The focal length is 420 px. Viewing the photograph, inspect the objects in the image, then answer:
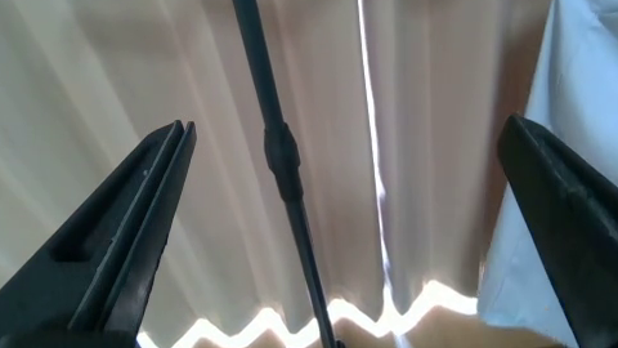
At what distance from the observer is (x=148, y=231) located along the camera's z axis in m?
0.146

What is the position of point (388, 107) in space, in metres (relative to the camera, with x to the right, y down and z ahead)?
(0.143, -0.121, 0.749)

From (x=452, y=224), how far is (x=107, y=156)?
29.18 inches

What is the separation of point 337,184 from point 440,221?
26.6 cm

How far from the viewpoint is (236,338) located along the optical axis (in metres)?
1.240

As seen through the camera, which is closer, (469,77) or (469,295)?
(469,77)

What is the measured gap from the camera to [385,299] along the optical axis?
3.746ft

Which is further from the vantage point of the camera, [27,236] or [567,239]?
[27,236]

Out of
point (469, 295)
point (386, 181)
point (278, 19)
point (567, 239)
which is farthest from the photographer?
point (469, 295)

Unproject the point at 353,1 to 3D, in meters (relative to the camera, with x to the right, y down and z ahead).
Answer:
(0.069, -0.266, 0.630)

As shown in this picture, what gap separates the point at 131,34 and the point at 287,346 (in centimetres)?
91.8

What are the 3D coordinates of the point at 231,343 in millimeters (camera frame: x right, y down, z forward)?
(-224, 487, 1235)

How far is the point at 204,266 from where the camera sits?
41.14 inches

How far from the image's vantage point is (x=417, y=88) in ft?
2.380

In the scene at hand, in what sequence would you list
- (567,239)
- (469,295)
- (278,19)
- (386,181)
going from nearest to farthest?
(567,239)
(278,19)
(386,181)
(469,295)

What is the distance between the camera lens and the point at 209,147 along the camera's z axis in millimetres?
795

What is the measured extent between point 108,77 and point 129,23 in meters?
0.107

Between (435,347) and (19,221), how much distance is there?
101.9cm

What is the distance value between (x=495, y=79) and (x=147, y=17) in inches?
23.23

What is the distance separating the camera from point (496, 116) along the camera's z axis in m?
0.776

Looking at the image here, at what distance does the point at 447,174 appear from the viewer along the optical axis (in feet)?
2.803

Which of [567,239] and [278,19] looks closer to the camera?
[567,239]

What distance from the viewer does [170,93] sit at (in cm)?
72.2
